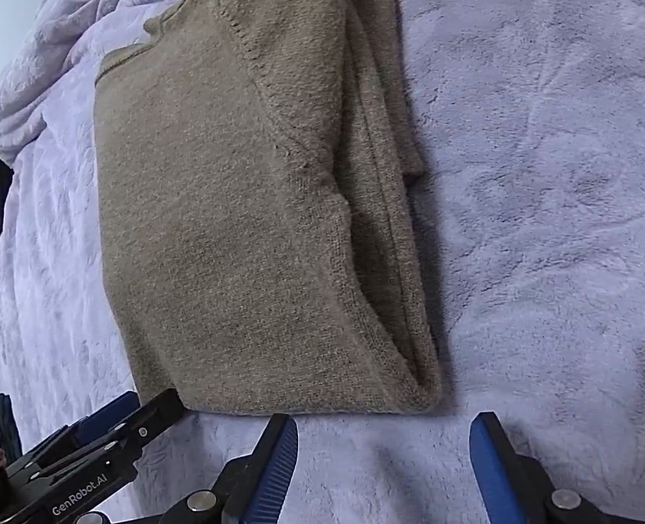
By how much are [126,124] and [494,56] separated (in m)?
0.200

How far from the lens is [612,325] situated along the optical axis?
3.98 inches

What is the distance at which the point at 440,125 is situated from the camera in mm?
147

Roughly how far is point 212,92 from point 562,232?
164mm

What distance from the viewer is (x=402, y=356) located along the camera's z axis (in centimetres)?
12.6

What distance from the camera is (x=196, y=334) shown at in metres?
0.189

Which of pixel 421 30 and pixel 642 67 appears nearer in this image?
pixel 642 67

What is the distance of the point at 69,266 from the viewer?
1.199 ft

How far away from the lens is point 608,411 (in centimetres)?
9.6

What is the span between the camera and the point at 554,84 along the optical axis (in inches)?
4.77

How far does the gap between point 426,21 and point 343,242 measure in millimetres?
114

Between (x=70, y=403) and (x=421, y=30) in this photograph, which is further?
(x=70, y=403)

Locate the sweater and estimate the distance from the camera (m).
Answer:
[236, 217], 0.167 m

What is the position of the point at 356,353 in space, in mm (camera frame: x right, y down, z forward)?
(12, 33, 139)

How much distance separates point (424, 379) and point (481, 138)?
0.091m

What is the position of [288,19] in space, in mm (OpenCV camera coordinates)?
(-18, -102, 145)

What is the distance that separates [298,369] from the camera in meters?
0.159

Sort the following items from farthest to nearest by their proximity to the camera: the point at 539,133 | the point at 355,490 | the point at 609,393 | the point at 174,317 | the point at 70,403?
the point at 70,403, the point at 174,317, the point at 355,490, the point at 539,133, the point at 609,393
